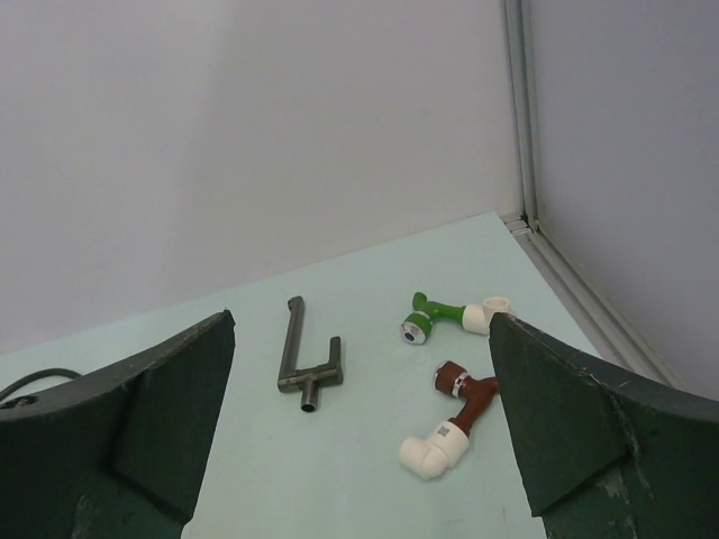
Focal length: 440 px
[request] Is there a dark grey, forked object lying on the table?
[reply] Yes, a dark grey, forked object is lying on the table.
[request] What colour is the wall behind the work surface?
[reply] Off-white or light grey
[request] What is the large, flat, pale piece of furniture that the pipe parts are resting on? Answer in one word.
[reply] Table
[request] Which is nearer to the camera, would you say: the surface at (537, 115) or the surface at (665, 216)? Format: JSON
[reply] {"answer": "surface at (665, 216)"}
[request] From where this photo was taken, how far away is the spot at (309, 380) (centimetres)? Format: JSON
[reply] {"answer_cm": 57.5}
